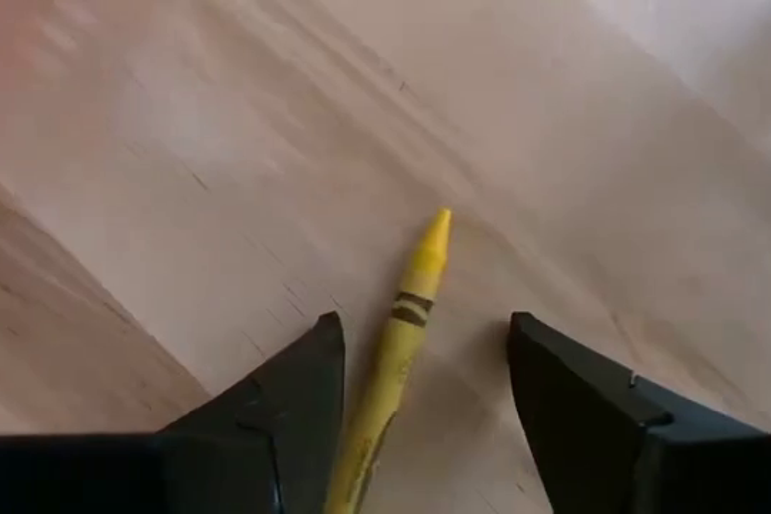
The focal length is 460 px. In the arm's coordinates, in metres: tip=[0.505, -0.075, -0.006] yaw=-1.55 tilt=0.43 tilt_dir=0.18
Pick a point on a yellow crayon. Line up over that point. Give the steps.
Yellow crayon: pixel (403, 343)
Going straight down, the gripper lands at: (433, 335)
Offset right in the image ≈ -0.006 m
Offset up in the image ≈ -0.001 m
Image right, in the arm's axes = (cos(yaw), sin(yaw)) = (cos(-1.55), sin(-1.55)) = (0.021, -1.000)
Image up, in the arm's axes = (-sin(yaw), cos(yaw)) = (1.000, 0.021)
Move = offset right × image right + offset up × image up = -0.006 × (0.021, -1.000) + (-0.001) × (1.000, 0.021) = (-0.001, 0.006) m
New position = tip + move = (0.505, -0.075) + (-0.001, 0.006) = (0.504, -0.069) m
Length of the move = √((-0.001)² + 0.006²) = 0.006 m
Already lined up (within 0.02 m)? 0.006 < 0.02, so yes
